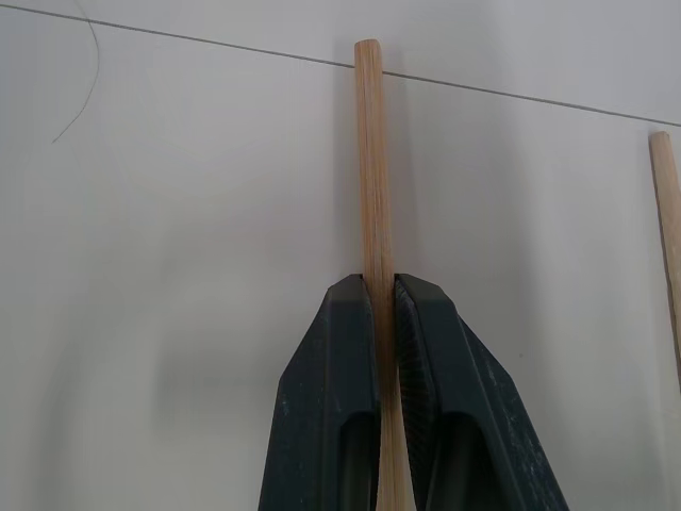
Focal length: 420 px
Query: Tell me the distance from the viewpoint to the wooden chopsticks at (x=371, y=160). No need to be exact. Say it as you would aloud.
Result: Eleven centimetres
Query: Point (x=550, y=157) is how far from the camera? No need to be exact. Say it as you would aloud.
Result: Twelve centimetres
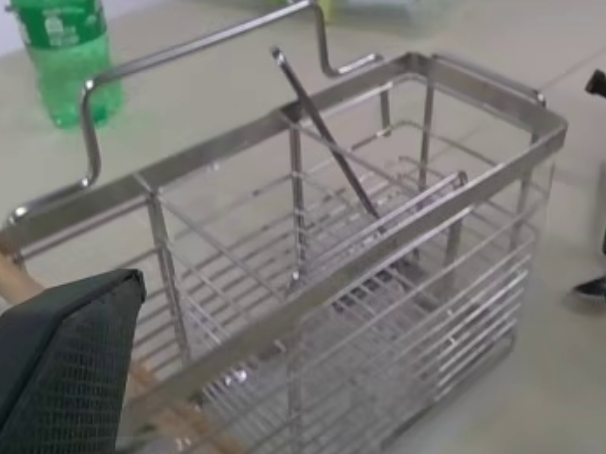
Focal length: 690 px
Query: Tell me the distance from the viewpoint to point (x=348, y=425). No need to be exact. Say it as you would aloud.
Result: Twenty-six centimetres
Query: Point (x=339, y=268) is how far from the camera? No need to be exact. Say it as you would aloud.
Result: Nineteen centimetres
